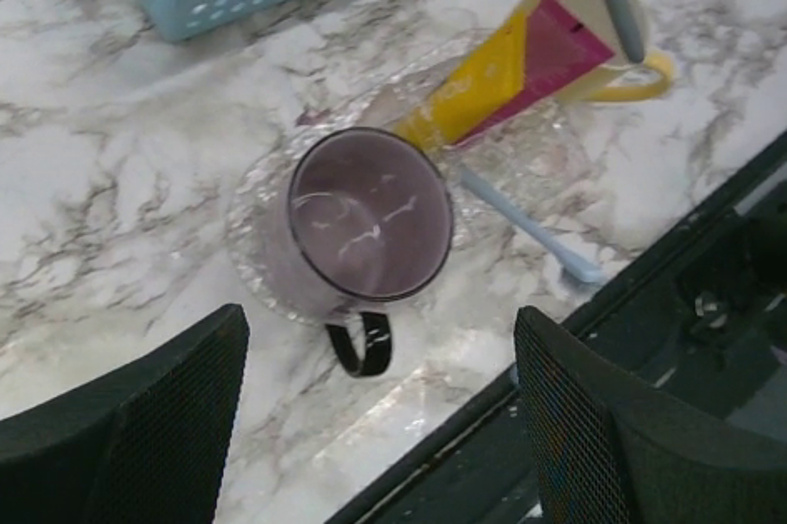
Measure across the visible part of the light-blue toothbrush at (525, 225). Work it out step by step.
Actual size: about 13.3 cm
Edge pixels: (462, 177), (600, 283)
Apparent size = sqrt((600 - 462)^2 + (283 - 177)^2) = 174 px
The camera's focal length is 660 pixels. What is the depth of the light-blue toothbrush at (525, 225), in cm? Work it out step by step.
Depth = focal length * actual size / apparent size = 660 * 13.3 / 174 = 50.4 cm
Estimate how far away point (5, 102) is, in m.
0.347
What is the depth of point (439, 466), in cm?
40.2
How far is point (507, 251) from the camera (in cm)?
46.0
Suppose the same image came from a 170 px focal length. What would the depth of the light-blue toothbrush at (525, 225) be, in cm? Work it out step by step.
Depth = focal length * actual size / apparent size = 170 * 13.3 / 174 = 13.0 cm
